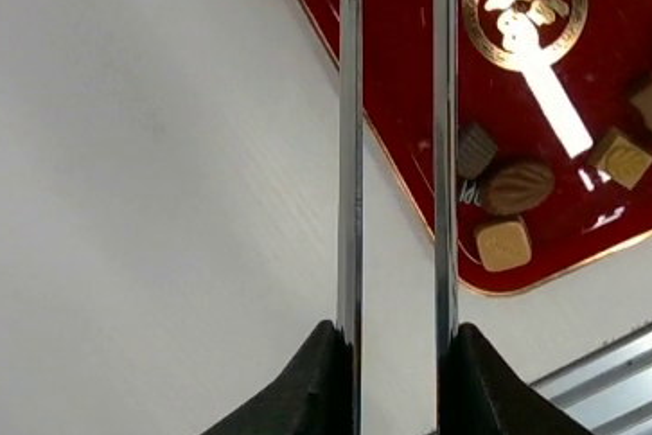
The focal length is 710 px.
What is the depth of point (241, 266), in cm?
36.9
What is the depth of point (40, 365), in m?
0.399
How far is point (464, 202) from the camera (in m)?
0.343
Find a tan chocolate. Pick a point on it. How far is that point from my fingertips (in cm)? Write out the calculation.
Where the fingertips would meet: at (397, 342), depth ≈ 14.9 cm
Tan chocolate: at (616, 153), depth ≈ 31.8 cm
Forward = object depth - fingertip depth = 31.8 - 14.9 = 16.9 cm
Right of the fingertips ≈ 9.5 cm
Down from the fingertips ≈ -6.4 cm
Total distance = √(forward² + right² + down²) = √(16.9² + 9.5² + (-6.4)²) = 20.4 cm
